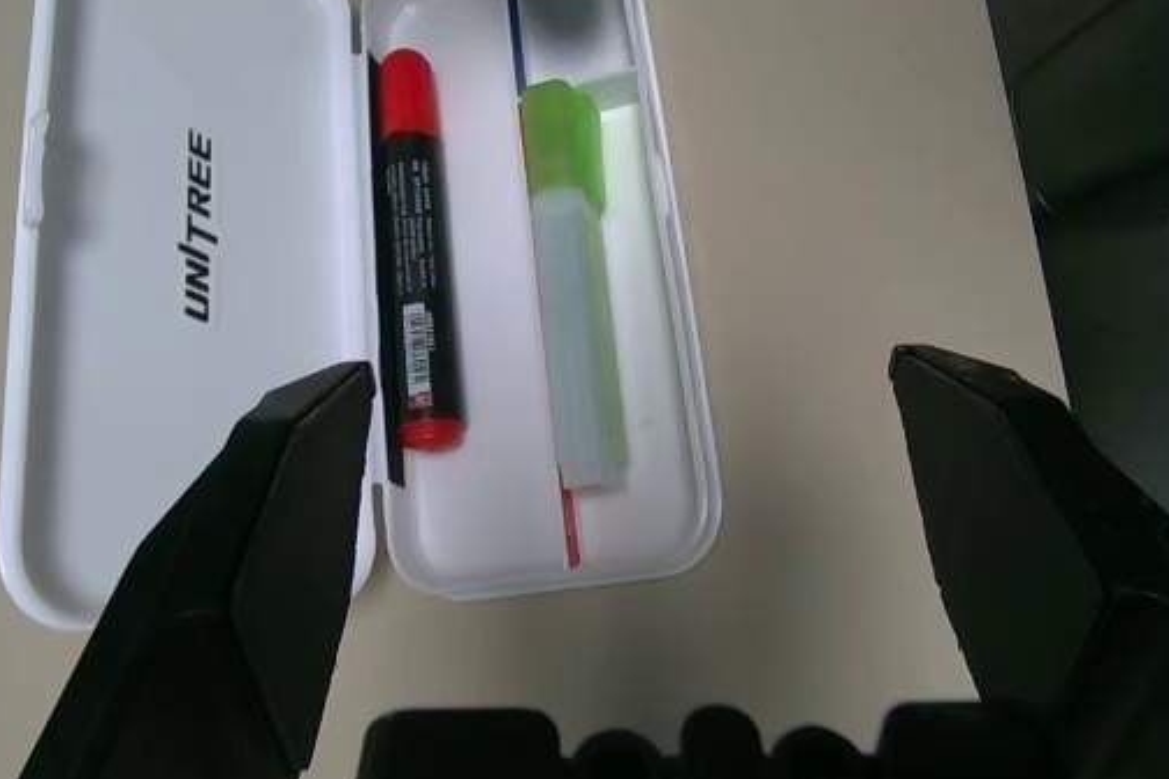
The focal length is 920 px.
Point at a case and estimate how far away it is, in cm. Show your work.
Position in the image: (195, 258)
Endpoints: (15, 243), (680, 243)
Size in the image = 680 − 15 = 665 px
Real size ≈ 16.2 cm
Distance from the camera = focal length × real size / size in the image = 920 × 16.2 / 665 = 22.4 cm
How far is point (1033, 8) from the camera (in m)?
0.988
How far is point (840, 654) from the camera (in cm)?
21.6
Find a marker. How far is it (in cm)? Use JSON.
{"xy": [432, 413], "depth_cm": 24.4}
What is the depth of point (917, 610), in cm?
21.4
